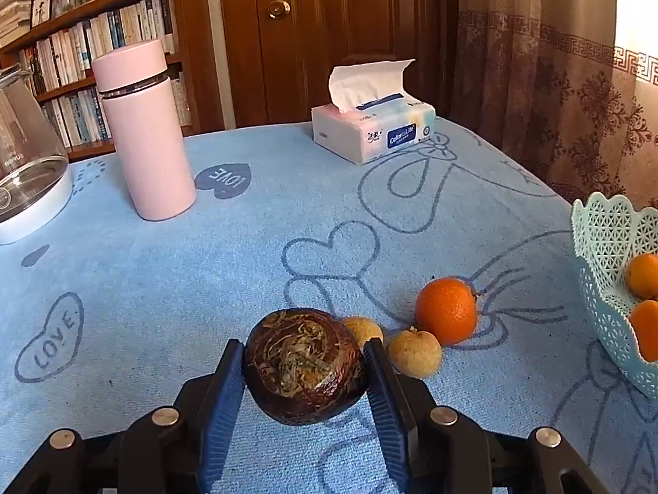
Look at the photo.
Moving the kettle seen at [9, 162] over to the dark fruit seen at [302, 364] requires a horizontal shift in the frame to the right.
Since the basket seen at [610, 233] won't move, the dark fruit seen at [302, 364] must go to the right in the image to meet it.
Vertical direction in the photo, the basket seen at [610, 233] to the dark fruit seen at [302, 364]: down.
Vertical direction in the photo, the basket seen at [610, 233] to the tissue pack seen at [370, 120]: up.
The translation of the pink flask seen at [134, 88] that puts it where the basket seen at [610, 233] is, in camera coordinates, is 39.6cm to the right, 11.4cm down and 1.9cm back.
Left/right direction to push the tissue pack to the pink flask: left.
